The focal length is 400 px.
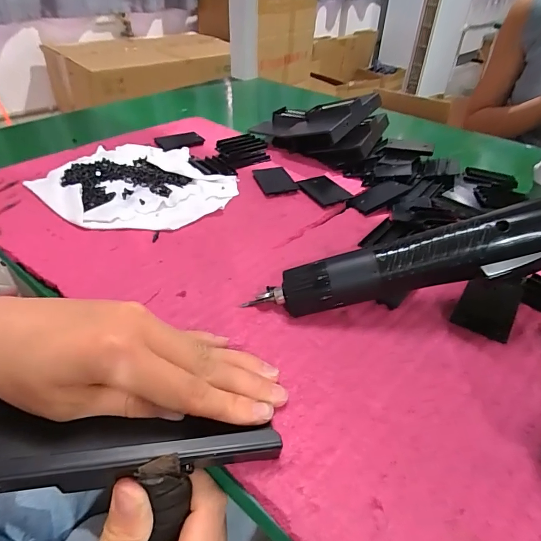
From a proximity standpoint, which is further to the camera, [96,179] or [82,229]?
[96,179]

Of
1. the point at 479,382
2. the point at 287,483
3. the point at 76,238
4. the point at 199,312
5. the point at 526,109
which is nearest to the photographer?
the point at 287,483

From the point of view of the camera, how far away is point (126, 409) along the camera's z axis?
0.20 m

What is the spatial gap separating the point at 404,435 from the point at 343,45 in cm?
275.3

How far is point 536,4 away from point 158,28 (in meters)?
1.55

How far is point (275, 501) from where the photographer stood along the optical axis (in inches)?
7.30

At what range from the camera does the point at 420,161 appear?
47.3 centimetres

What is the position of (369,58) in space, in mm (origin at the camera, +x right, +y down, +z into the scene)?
(636, -1363, 2585)

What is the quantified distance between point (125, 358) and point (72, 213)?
0.23m

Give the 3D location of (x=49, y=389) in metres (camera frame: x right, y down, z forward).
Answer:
(-0.102, 0.055, 0.185)

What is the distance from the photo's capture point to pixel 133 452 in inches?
7.03

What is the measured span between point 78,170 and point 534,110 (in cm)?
79.1

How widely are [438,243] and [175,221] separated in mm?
223

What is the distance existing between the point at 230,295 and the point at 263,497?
13.9 cm

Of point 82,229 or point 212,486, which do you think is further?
point 82,229

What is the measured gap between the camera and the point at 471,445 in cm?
20.7

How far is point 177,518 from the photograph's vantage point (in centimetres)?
19.4

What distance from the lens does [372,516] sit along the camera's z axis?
0.18m

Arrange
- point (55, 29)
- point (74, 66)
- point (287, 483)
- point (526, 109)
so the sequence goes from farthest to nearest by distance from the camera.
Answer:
point (55, 29)
point (74, 66)
point (526, 109)
point (287, 483)

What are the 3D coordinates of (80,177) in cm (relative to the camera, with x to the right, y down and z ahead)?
(-19.4, -9.5, 41.2)

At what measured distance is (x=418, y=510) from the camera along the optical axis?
7.13 inches

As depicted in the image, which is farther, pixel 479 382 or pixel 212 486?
pixel 479 382

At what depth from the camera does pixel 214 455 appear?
184 mm
